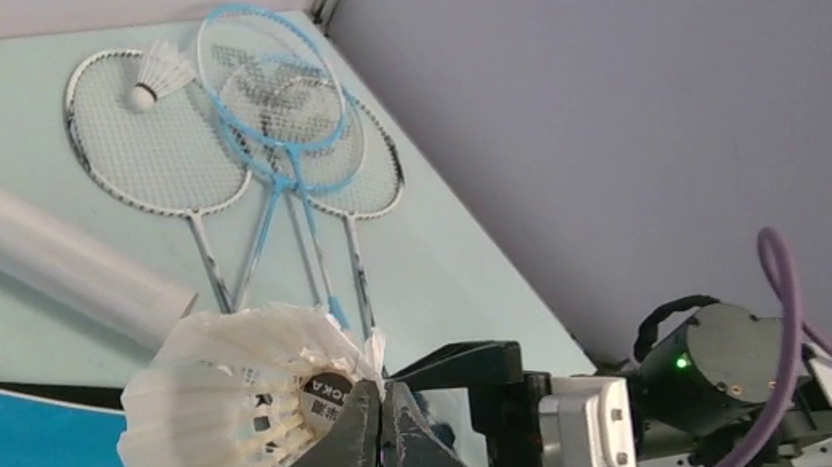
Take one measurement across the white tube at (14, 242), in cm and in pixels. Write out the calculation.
Actual span ≈ 5.9 cm
Edges: (0, 269), (34, 207)
Span in the image = √((34 − 0)² + (269 − 207)²) = 71 px
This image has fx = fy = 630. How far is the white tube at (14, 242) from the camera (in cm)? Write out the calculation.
Depth = focal length × actual span / span in the image = 630 × 5.9 / 71 = 52.4 cm
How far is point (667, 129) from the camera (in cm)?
75.7
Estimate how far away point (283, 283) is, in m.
0.693
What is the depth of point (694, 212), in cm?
77.4
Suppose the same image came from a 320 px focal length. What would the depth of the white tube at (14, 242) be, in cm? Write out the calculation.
Depth = focal length × actual span / span in the image = 320 × 5.9 / 71 = 26.6 cm
